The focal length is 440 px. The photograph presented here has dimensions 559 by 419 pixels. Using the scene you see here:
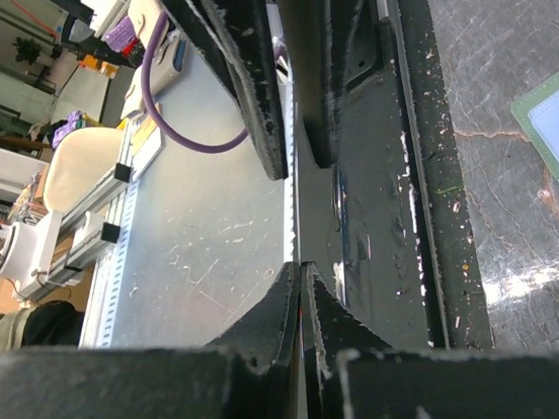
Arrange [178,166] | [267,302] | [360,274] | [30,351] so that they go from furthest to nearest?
[178,166] > [360,274] > [267,302] > [30,351]

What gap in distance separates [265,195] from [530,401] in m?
0.393

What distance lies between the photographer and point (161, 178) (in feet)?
2.074

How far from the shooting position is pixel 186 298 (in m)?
0.472

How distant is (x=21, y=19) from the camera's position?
15.597 feet

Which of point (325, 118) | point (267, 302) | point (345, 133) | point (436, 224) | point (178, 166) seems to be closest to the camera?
point (267, 302)

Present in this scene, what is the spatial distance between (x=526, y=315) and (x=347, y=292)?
12.0 centimetres

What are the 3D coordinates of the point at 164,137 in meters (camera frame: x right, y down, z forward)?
(-0.174, -0.110, 0.677)

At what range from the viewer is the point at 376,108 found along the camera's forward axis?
0.344 meters

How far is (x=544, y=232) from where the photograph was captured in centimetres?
22.0

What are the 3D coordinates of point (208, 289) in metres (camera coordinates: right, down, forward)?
(-0.071, 0.081, 0.444)

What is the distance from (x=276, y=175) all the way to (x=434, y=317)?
0.169 metres

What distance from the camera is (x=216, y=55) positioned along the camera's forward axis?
0.138 metres

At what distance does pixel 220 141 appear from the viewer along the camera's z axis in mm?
530

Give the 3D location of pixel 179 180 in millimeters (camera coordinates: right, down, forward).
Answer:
(-130, -38, 582)

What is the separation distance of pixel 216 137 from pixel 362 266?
303 mm

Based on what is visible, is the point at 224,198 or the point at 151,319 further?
the point at 151,319

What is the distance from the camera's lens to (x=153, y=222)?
1.979ft

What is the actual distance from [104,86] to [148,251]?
465.6cm

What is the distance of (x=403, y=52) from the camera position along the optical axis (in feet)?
1.147

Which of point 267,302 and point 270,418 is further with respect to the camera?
point 267,302

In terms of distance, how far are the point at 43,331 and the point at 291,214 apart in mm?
771

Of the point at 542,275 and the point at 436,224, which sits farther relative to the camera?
the point at 436,224
